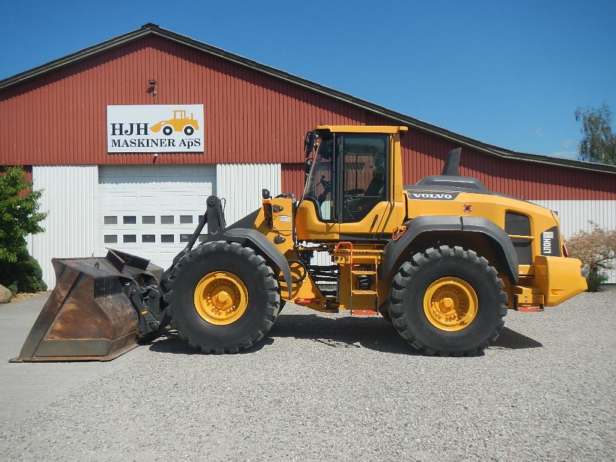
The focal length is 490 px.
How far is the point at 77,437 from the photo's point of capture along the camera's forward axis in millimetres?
3740

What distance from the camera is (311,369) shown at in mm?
5574

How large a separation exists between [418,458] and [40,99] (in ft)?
45.8

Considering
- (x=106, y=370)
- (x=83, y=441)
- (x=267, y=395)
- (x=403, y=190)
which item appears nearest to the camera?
(x=83, y=441)

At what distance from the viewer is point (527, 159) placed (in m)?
13.2

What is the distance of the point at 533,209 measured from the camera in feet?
22.4

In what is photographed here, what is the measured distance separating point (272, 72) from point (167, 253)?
5.69 metres

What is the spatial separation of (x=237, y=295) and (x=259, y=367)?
3.69 ft

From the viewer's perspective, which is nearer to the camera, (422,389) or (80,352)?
(422,389)

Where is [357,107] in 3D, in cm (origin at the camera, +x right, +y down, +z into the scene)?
(134, -336, 1344)

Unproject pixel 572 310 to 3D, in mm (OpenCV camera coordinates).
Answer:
(5376, 1621, 10008)

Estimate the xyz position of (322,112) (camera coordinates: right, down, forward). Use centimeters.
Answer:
(40, -323, 1346)

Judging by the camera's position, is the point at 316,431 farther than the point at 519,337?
No

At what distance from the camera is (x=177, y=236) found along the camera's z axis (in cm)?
1340

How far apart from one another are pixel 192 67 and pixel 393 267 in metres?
9.61

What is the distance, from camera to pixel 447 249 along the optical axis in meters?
6.20

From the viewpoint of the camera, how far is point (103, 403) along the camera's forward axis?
446cm

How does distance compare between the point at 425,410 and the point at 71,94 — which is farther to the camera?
the point at 71,94

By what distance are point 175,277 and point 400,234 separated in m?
2.99

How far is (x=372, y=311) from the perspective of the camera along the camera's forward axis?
21.5 ft

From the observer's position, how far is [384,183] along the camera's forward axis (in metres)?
6.69

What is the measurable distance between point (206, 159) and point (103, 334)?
320 inches

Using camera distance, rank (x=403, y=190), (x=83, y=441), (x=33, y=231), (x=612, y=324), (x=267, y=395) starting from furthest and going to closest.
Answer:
1. (x=33, y=231)
2. (x=612, y=324)
3. (x=403, y=190)
4. (x=267, y=395)
5. (x=83, y=441)
